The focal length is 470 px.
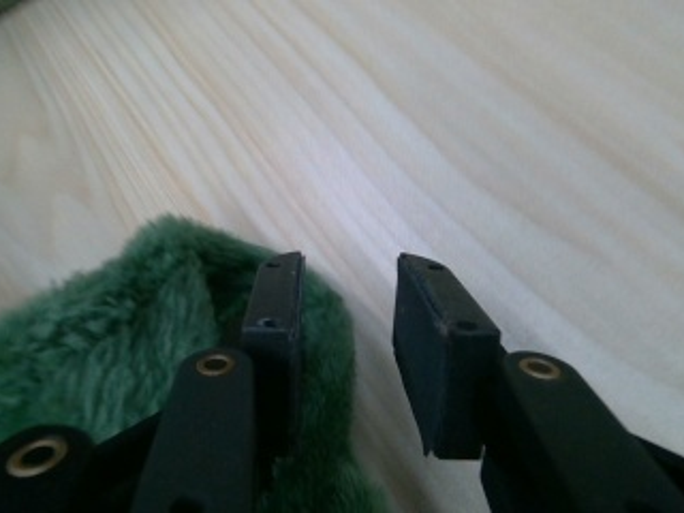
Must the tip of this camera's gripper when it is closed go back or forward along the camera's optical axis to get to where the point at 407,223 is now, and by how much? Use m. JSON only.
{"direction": "forward", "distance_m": 0.036}

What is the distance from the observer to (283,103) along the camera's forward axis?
16.9cm

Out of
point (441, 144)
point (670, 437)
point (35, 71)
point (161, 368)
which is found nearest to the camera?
point (161, 368)

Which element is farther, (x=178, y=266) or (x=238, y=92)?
(x=238, y=92)

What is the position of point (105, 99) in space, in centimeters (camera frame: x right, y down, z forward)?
(-9.4, -6.3, 17.7)

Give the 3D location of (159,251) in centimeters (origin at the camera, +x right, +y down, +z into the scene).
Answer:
(-4.0, -0.1, 9.9)

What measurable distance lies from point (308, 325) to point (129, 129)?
0.12m

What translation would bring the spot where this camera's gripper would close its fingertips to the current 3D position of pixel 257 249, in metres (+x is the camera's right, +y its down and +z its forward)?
(-0.023, -0.011, 0.018)

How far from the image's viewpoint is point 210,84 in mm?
175

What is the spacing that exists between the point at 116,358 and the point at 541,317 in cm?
11.1

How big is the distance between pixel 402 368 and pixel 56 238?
131mm

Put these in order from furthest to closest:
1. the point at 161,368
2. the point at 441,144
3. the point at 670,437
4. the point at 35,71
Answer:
the point at 35,71 > the point at 441,144 > the point at 670,437 > the point at 161,368

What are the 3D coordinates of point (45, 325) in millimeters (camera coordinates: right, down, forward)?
(-58, 14, 86)

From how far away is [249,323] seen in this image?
0.246 feet

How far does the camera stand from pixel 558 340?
0.435 ft

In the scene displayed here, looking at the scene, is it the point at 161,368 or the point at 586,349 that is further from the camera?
the point at 586,349

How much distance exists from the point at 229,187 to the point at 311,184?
28 mm

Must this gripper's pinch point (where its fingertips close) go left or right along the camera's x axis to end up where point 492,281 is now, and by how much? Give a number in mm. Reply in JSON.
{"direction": "right", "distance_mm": 45}

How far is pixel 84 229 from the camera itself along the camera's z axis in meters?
0.16

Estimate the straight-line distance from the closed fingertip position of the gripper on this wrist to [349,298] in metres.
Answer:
0.03

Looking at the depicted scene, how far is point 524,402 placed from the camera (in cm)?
6.4

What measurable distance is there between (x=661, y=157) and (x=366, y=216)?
92 mm

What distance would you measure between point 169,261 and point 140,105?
105 millimetres

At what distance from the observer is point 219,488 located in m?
0.05

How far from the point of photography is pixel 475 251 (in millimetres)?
144

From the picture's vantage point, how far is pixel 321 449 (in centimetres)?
9.5

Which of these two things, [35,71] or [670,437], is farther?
[35,71]
